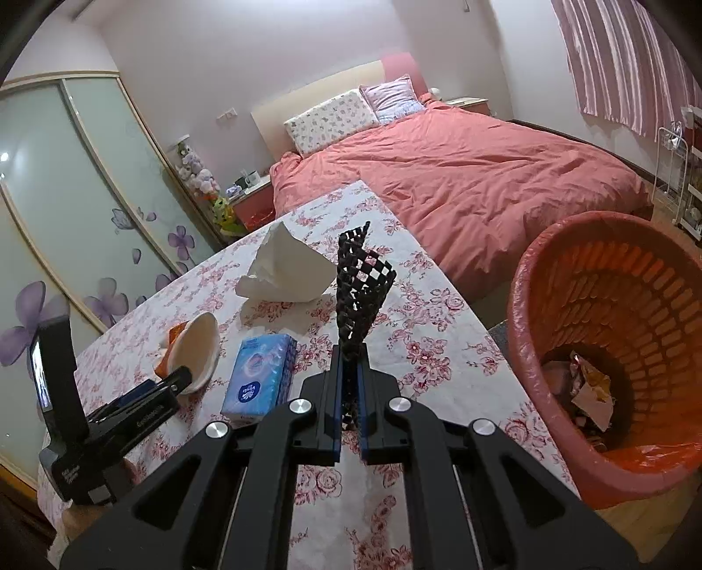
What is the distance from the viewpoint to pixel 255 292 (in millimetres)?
262

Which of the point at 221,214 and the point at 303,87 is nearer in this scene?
the point at 303,87

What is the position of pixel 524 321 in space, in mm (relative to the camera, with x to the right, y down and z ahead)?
(123, 25, 163)

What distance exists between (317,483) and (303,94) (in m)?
2.271

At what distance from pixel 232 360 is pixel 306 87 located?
217.8 cm

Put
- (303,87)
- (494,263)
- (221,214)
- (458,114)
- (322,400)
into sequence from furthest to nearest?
1. (221,214)
2. (303,87)
3. (458,114)
4. (494,263)
5. (322,400)

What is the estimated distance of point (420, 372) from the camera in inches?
6.18

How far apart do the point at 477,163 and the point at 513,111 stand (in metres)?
2.255

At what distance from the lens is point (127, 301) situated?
1044 millimetres

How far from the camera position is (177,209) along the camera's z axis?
1777 mm

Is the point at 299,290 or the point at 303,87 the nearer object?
the point at 299,290

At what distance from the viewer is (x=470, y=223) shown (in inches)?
24.44

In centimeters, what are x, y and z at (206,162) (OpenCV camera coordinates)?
(-121.6, -103.9, 188.1)

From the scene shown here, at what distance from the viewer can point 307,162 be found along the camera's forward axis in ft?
5.412

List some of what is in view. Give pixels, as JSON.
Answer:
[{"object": "wardrobe doors", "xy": [66, 210]}]

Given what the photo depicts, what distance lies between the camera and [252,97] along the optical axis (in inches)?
65.51

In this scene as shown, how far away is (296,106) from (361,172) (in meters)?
1.153

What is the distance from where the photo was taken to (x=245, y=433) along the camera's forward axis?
0.070 m
